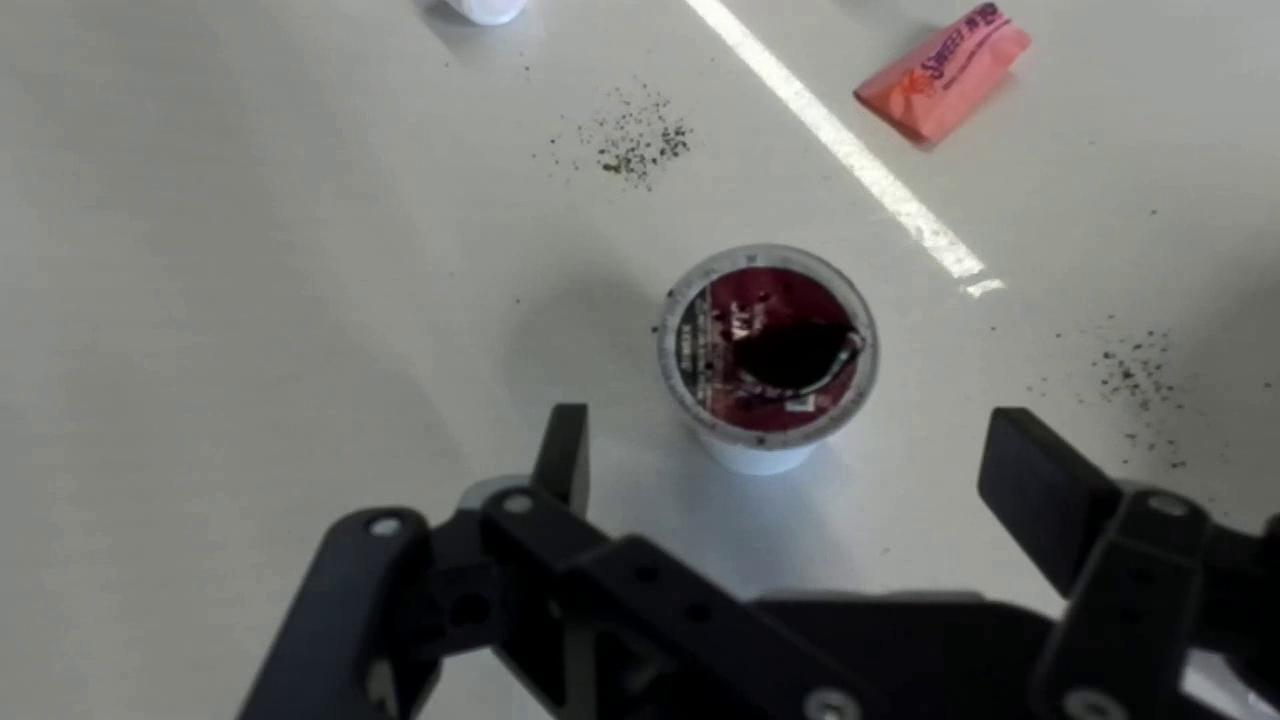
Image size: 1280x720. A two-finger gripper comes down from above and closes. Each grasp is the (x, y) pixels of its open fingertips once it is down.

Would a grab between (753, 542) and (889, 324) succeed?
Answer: Yes

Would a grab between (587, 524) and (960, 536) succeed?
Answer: No

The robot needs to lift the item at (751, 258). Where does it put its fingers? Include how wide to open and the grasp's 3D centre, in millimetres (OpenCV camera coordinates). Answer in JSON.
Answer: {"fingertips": [[626, 373], [901, 406]], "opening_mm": 70, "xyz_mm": [30, 7, 189]}

